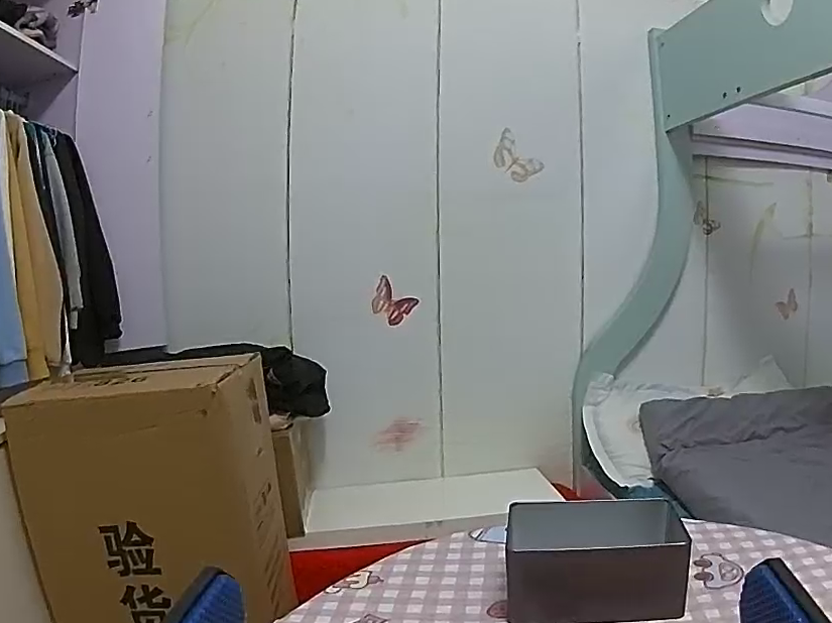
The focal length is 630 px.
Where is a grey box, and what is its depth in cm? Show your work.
Pixel: (603, 561)
Edges: (505, 565), (689, 559)
Size in pixels = sqrt((689 - 505)**2 + (565 - 559)**2) = 184 px
True size ~ 14.0 cm
Distance = focal length * true size / size in pixels = 630 * 14.0 / 184 = 47.9 cm
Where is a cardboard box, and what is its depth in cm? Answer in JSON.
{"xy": [289, 438], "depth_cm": 132.9}
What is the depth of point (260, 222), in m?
1.508
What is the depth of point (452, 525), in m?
1.437
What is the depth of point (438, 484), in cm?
168.6
